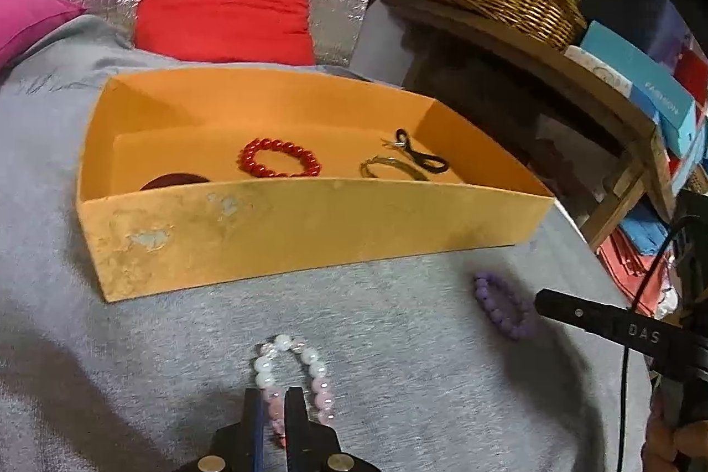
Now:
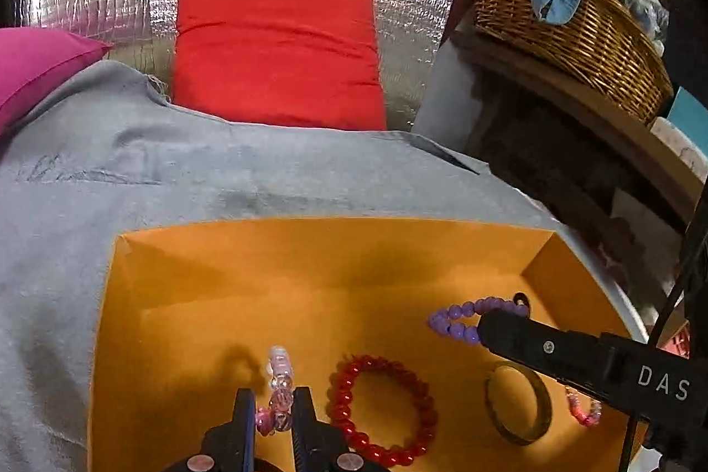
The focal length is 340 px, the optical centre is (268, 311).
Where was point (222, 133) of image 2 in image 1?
[175, 65]
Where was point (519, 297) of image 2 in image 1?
[400, 133]
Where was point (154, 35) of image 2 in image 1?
[118, 4]
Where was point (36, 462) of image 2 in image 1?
[29, 213]
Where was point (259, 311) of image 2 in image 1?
[196, 132]
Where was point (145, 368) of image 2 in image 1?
[117, 158]
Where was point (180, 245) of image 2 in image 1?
[146, 85]
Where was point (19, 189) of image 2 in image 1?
[19, 99]
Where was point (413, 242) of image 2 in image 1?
[303, 90]
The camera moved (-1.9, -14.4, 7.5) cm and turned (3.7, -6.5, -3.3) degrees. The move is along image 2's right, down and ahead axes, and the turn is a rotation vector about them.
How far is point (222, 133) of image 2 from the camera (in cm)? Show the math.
Same point in image 1: (175, 65)
Lens distortion: too large to triangulate
Estimated depth ≈ 38.3 cm
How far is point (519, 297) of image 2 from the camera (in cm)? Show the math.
Same point in image 1: (400, 133)
Lens distortion: too large to triangulate
Estimated depth ≈ 22.0 cm
